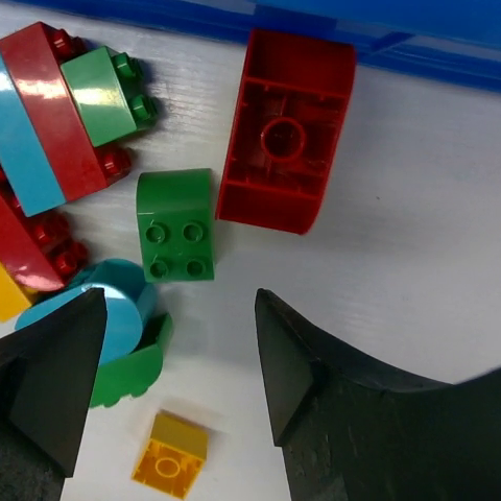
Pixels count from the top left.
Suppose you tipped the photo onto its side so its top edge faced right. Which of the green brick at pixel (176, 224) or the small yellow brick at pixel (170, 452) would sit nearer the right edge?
the green brick
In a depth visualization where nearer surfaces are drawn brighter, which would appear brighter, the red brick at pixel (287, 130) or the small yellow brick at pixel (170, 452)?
the red brick
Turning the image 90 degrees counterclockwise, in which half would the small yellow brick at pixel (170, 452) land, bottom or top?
bottom
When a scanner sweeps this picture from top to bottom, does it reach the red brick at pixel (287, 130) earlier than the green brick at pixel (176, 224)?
yes
